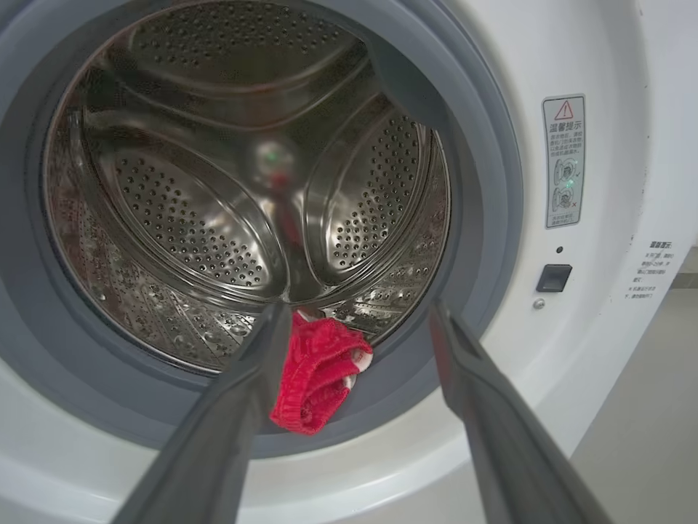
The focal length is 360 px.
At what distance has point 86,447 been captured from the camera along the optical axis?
0.245 meters

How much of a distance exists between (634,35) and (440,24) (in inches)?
3.90

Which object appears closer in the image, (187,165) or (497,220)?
(497,220)

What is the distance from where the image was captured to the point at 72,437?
23.9 centimetres

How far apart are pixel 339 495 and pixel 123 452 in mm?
180

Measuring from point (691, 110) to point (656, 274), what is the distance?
113mm

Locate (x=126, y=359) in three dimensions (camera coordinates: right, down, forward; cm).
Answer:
(-17.4, 7.7, 27.8)

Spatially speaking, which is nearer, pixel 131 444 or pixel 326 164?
pixel 131 444

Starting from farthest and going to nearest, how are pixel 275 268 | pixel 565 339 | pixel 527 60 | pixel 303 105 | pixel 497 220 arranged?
1. pixel 275 268
2. pixel 303 105
3. pixel 565 339
4. pixel 497 220
5. pixel 527 60

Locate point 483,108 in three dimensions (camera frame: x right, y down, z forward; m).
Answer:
(0.070, -0.080, 0.179)

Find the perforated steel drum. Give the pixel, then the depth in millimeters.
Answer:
[219,182], 484 millimeters

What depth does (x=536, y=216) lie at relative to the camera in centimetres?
22.1

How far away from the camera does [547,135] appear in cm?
19.4

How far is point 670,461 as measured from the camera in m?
0.612

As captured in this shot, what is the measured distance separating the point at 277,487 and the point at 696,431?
2.822 ft

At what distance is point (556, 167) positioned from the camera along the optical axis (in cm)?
20.5

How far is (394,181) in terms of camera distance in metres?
0.507

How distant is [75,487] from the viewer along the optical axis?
257 millimetres
